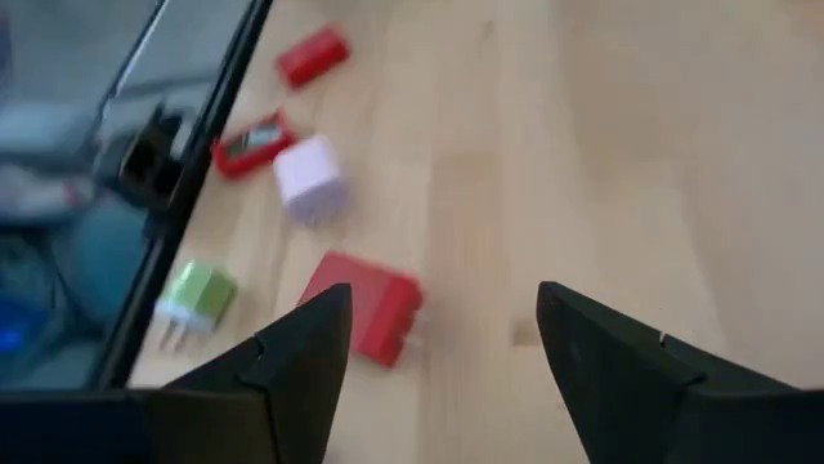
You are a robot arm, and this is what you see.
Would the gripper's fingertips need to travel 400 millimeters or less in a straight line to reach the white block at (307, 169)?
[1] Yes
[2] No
1
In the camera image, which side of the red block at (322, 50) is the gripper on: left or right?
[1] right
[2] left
1
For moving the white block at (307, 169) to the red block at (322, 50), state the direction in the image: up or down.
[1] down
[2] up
2
